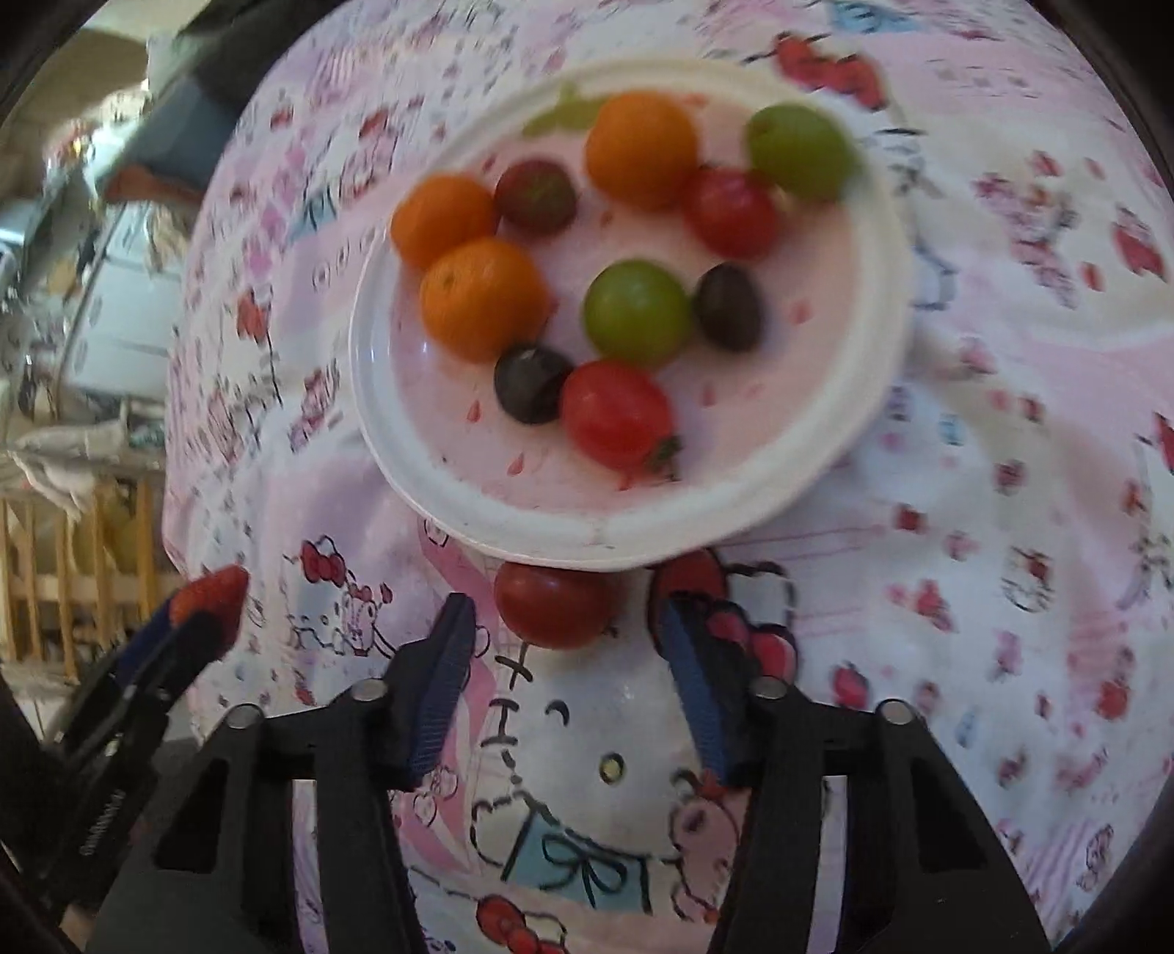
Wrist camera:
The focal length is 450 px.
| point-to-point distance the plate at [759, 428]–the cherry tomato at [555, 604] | 71 millimeters |
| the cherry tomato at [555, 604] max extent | 35 millimeters |
